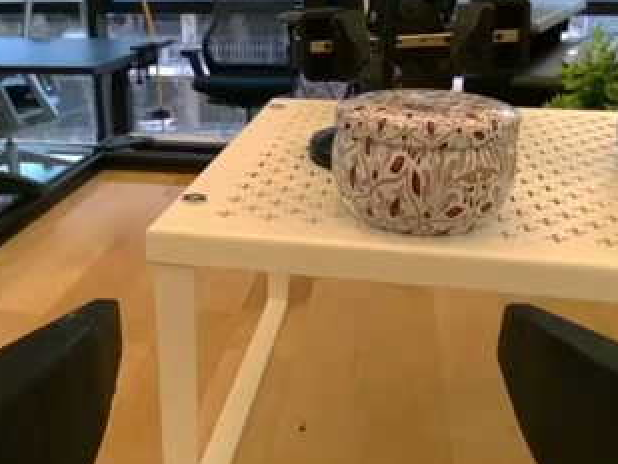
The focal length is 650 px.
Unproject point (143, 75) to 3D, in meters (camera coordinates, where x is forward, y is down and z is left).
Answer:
(2.605, -0.648, 0.690)

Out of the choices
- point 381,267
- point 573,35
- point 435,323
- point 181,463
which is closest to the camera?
point 381,267

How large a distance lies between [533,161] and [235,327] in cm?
24.4

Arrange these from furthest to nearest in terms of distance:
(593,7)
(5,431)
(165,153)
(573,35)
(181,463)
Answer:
(593,7) → (573,35) → (165,153) → (181,463) → (5,431)

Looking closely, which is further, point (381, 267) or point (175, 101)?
point (175, 101)

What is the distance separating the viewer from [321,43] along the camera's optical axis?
522 millimetres

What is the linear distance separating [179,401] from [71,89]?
3199 mm

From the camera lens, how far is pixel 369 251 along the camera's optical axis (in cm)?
22.0

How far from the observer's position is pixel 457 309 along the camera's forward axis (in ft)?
1.661

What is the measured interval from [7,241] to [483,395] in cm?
43.8

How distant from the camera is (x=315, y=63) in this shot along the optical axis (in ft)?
1.738

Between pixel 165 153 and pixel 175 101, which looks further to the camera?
pixel 175 101

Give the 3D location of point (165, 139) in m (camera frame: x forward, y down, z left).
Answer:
(0.875, -0.128, 0.200)

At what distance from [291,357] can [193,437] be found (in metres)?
0.174

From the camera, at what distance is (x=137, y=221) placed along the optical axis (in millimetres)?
642

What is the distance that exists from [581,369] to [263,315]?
0.392 m

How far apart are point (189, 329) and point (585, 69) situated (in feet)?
1.832

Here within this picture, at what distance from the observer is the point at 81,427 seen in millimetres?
86

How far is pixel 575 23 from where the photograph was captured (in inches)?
62.32

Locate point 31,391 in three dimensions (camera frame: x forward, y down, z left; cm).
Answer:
(7.1, 1.8, 3.2)

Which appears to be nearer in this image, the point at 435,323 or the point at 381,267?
the point at 381,267

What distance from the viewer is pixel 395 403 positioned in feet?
1.303

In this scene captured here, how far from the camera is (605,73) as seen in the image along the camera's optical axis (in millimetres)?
640
